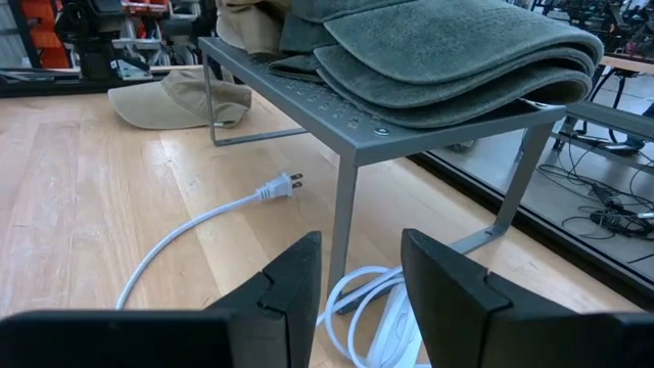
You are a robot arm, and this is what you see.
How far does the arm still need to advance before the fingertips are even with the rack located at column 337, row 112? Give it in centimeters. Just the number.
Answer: 12.1
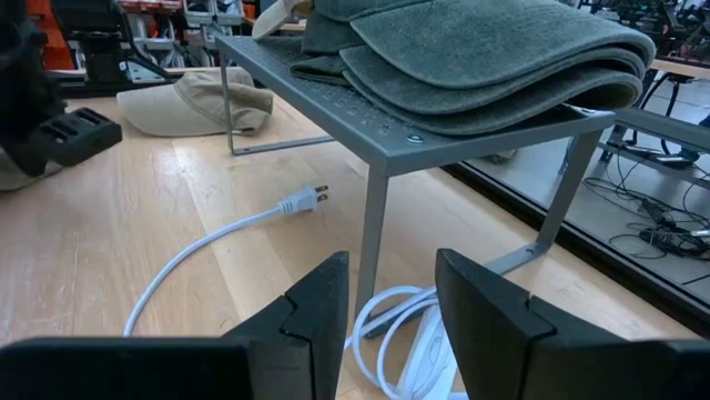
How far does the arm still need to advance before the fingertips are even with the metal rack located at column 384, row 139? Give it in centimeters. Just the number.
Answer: 9.3
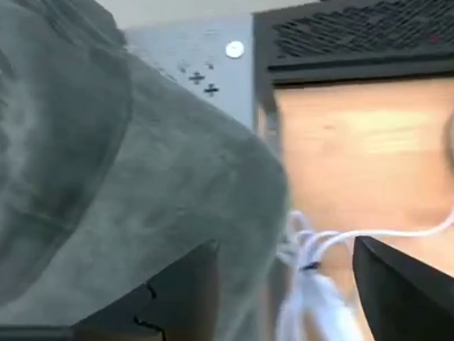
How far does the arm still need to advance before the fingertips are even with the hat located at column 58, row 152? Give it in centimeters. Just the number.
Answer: 3.5
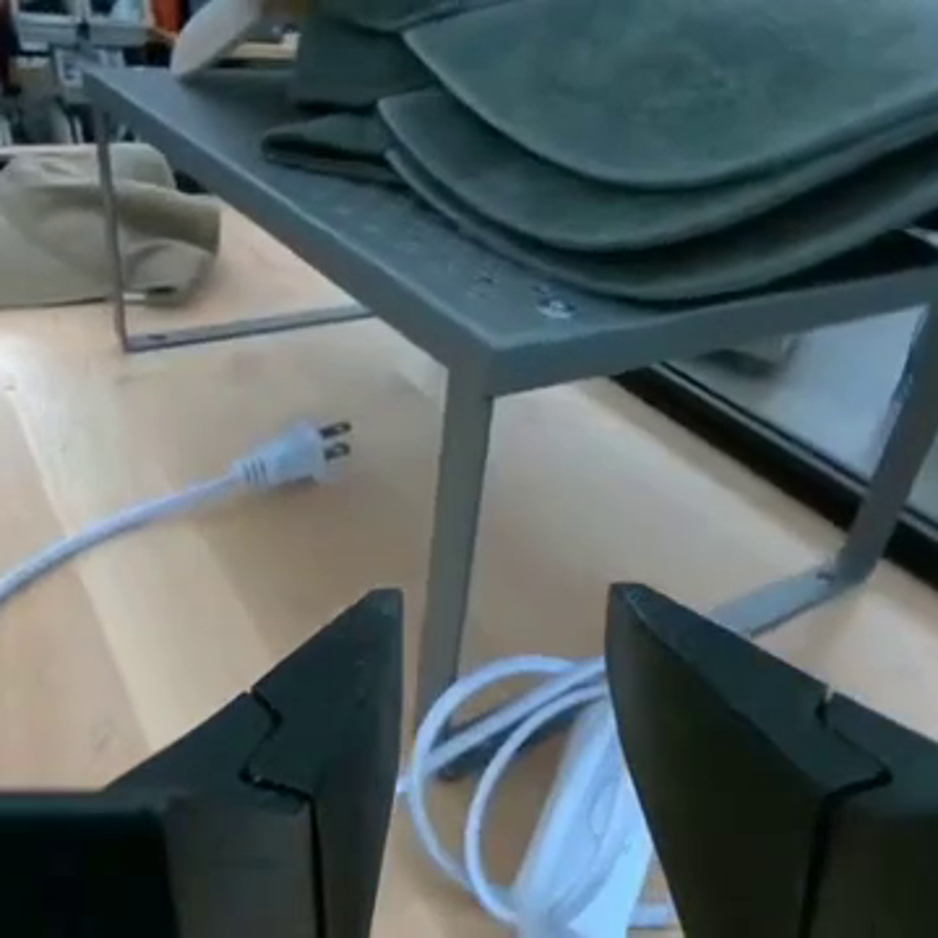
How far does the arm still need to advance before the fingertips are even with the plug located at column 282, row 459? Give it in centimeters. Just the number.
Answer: 23.6
